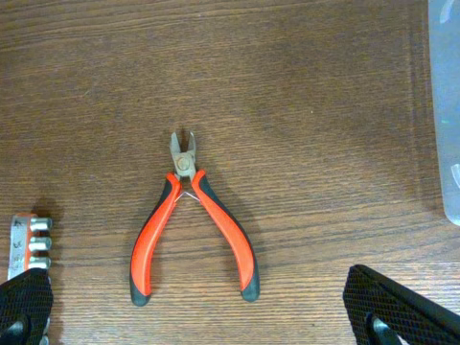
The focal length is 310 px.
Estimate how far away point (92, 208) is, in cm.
20.8
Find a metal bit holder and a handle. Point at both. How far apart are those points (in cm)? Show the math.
Metal bit holder: at (30, 228), depth ≈ 19.7 cm
Handle: at (232, 230), depth ≈ 18.1 cm
Difference across the image ≈ 12.7 cm
Depth difference = 19.7 - 18.1 = 1.6 cm
Total distance = sqrt(difference across the image^2 + depth difference^2) = sqrt(12.7^2 + 1.6^2) = 12.8 cm
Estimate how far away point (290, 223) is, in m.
0.189
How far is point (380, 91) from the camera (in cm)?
19.3
